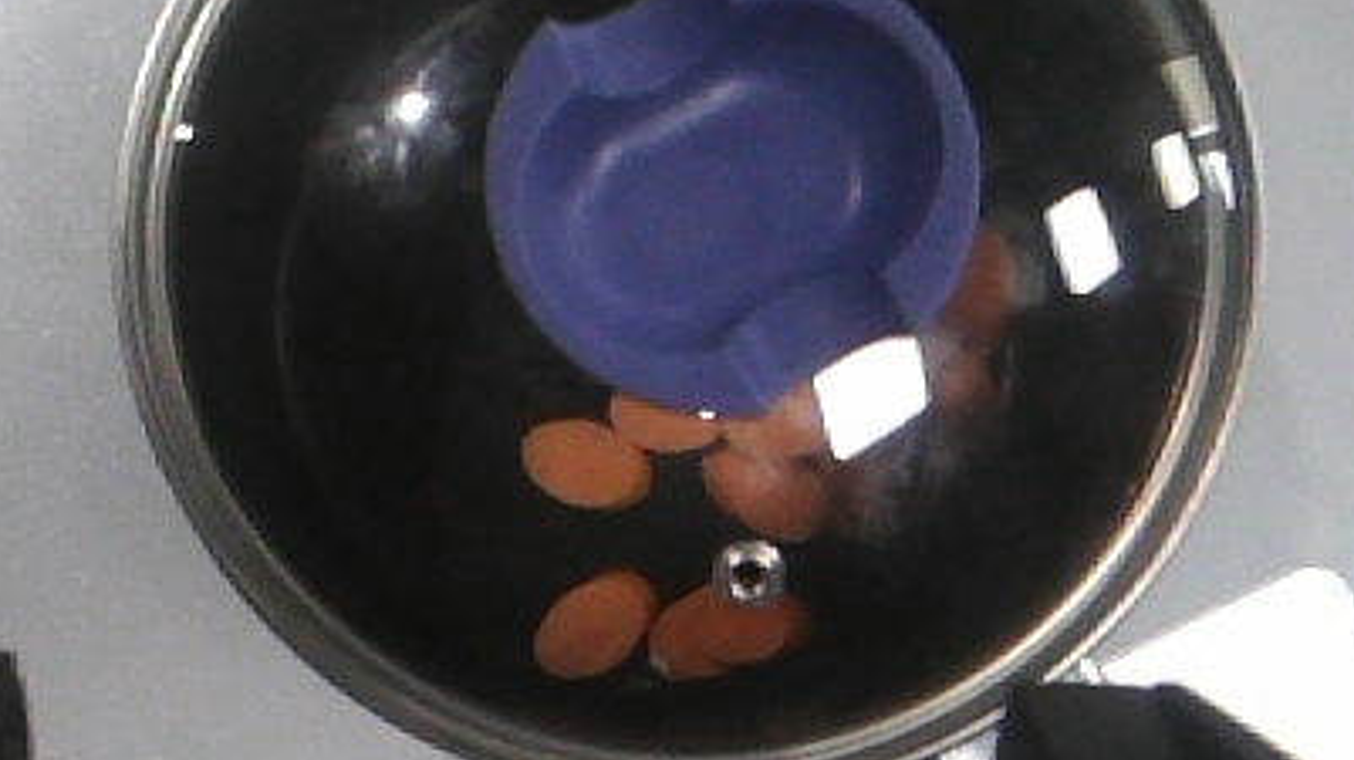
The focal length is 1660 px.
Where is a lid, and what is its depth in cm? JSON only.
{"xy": [690, 255], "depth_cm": 20.1}
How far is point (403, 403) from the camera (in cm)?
29.0
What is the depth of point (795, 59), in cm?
20.3
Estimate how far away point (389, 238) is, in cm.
28.8
